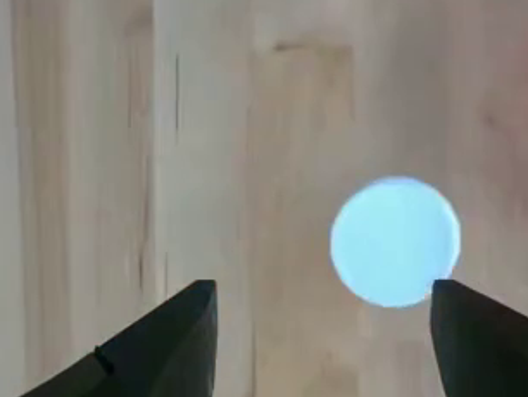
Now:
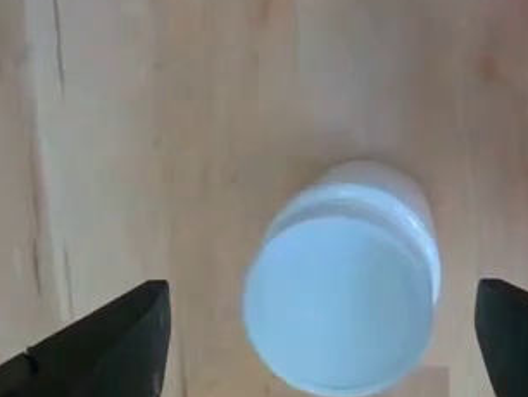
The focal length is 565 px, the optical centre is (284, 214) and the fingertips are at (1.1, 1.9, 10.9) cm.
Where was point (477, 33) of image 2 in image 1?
[481, 94]
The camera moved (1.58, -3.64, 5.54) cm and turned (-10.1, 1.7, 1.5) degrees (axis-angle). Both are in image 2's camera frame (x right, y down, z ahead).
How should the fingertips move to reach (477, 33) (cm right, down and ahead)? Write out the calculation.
In image 1: (481, 94)
Lens distortion: small
Without the rotation = (481, 94) rotated by (10.1, -1.7, -1.5) degrees = (468, -19)
Shift in y = -19 - 33 = -52 px
Pixels from centre = -19 - 214 = -233 px
Depth = (focal length * move down - pixels from centre * move ahead) / shift = (565 * (-3.64) - (-233) * 5.54) / (-52) = (-2056.6 - (-1290.82)) / (-52) = -765.78 / (-52) = 14.7 cm
Right of the camera = (x - centre x) * depth / focal length = (477 - 284) * 14.7 / 565 = 5.0 cm
Down from the camera = (y - centre y) * depth / focal length = (33 - 214) * 14.7 / 565 = -4.7 cm
From the fingertips = (right, down, depth) - fingertips = (5.0, -4.7, 14.7) - (1.1, 1.9, 10.9) = (3.9, -6.6, 3.8) cm
Would closing now pinch that exact spot? no
